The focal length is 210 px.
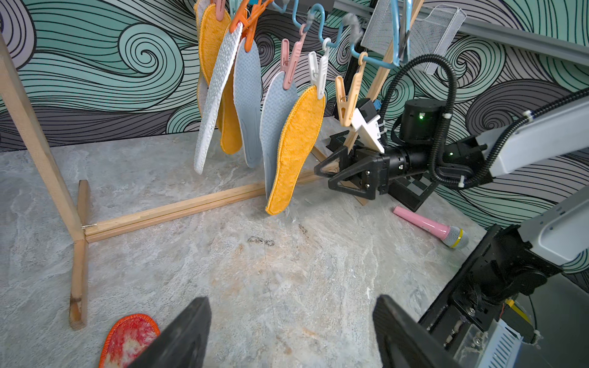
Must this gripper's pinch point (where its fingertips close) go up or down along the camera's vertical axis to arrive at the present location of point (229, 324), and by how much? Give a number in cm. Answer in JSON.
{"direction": "down", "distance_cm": 14.6}

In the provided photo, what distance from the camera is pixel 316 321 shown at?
0.347 meters

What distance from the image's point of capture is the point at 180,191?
0.474 meters

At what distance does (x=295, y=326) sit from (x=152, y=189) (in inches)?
15.75

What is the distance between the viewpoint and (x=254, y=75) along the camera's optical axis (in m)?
0.350

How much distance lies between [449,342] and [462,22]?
0.757m

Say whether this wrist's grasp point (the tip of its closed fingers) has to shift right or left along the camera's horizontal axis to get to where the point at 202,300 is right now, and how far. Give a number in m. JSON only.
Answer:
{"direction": "left", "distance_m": 0.038}

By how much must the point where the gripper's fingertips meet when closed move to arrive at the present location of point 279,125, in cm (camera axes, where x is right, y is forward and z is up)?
(-1.9, 25.5, 14.8)

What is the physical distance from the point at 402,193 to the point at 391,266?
0.833 feet

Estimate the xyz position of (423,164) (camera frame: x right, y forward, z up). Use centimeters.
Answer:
(23.6, 36.8, 3.8)

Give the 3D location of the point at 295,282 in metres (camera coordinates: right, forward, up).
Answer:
(0.009, 0.384, -0.166)

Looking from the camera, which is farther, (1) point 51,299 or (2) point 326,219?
(2) point 326,219

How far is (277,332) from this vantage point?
323mm

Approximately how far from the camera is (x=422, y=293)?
43.0 centimetres

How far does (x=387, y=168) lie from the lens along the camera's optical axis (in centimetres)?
35.4

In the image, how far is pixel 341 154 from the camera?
1.386ft

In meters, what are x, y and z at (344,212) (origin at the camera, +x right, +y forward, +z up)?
(0.143, 0.547, -0.061)

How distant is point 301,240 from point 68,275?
38.8cm

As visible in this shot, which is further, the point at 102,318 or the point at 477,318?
the point at 477,318

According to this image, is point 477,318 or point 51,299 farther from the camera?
point 477,318

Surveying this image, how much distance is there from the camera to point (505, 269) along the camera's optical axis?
38.9 centimetres

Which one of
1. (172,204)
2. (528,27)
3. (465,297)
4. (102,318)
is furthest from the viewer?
(528,27)

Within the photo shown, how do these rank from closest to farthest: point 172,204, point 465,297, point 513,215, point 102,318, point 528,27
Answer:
point 102,318
point 172,204
point 465,297
point 528,27
point 513,215

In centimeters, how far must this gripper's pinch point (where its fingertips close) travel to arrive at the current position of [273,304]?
28.9

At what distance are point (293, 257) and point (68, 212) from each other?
1.187 feet

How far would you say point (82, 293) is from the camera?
28.9cm

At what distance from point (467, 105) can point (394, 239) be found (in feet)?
1.628
